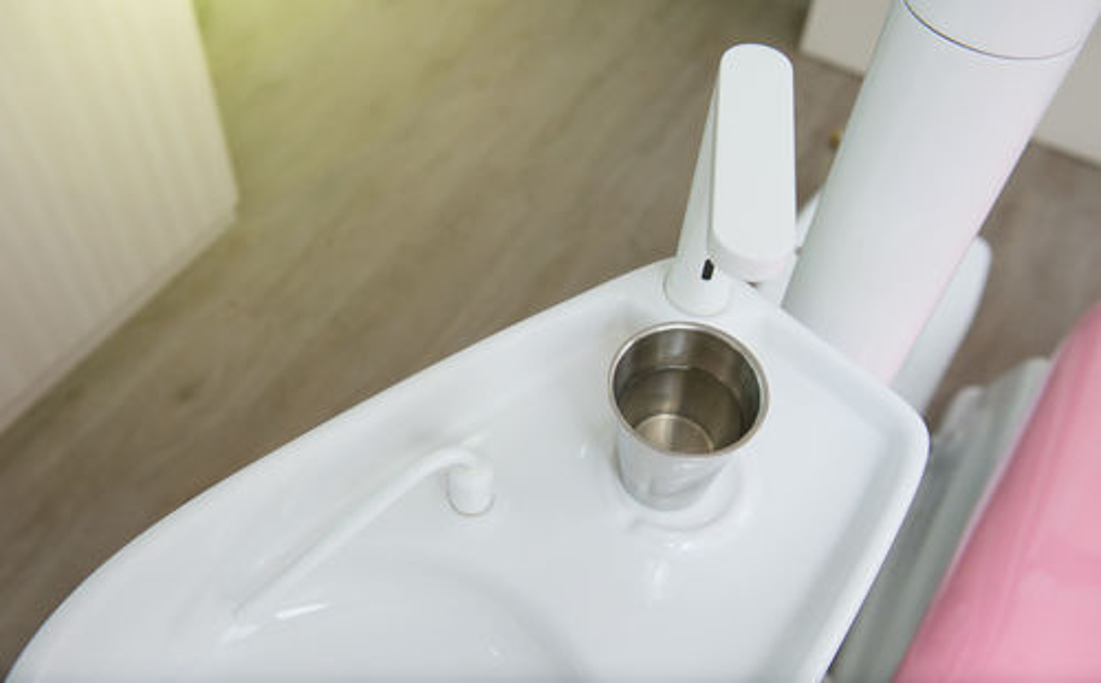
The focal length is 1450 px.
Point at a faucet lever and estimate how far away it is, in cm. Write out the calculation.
Position in the image: (738, 183)
Edges: (712, 313), (767, 47)
Size in pixels = √((767 − 712)² + (313 − 47)²) = 272 px
Physical size ≈ 10.9 cm
Depth = focal length × physical size ÷ size in pixels = 1450 × 10.9 ÷ 272 = 58.1 cm
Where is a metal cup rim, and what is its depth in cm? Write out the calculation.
Position in the image: (705, 331)
Edges: (611, 364), (769, 406)
Size in pixels = √((769 − 611)² + (406 − 364)²) = 163 px
Physical size ≈ 7.0 cm
Depth = focal length × physical size ÷ size in pixels = 1450 × 7.0 ÷ 163 = 62.3 cm
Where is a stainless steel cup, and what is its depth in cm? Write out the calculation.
Position in the image: (683, 410)
Edges: (652, 505), (707, 327)
Size in pixels = √((707 − 652)² + (505 − 327)²) = 186 px
Physical size ≈ 8.4 cm
Depth = focal length × physical size ÷ size in pixels = 1450 × 8.4 ÷ 186 = 65.5 cm
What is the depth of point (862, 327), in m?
0.731
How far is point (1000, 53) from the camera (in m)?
0.601
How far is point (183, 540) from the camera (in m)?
0.600
